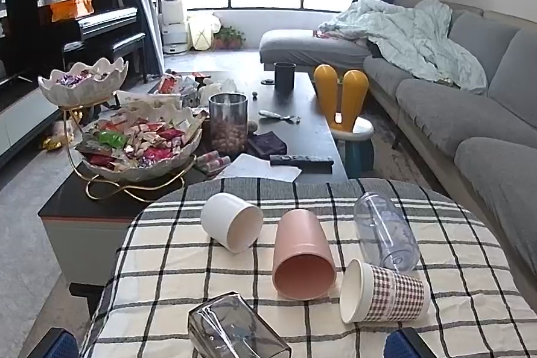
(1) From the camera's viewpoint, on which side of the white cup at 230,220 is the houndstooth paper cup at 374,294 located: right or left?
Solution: right
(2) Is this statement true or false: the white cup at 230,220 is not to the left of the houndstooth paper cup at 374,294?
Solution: false
